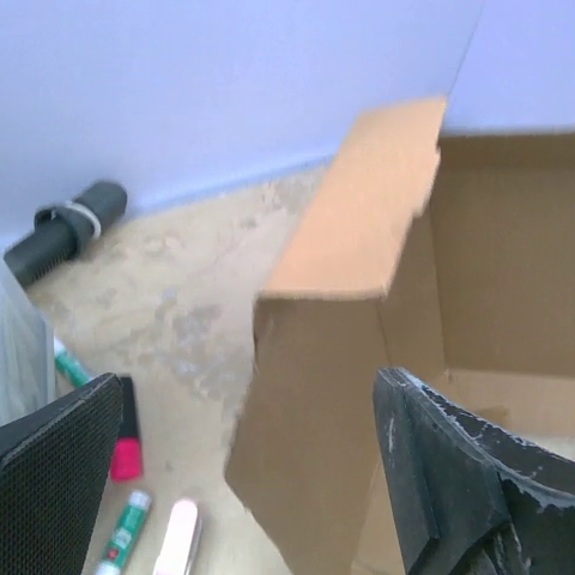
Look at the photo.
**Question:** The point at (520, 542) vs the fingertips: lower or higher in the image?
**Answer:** lower

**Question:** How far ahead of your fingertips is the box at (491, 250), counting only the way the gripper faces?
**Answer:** 21.7 centimetres

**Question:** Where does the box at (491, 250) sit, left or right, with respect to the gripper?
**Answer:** right

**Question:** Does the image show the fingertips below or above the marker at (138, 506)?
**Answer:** above

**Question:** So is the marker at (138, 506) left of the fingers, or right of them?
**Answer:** left

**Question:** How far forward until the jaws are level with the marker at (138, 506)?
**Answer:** 7.5 centimetres

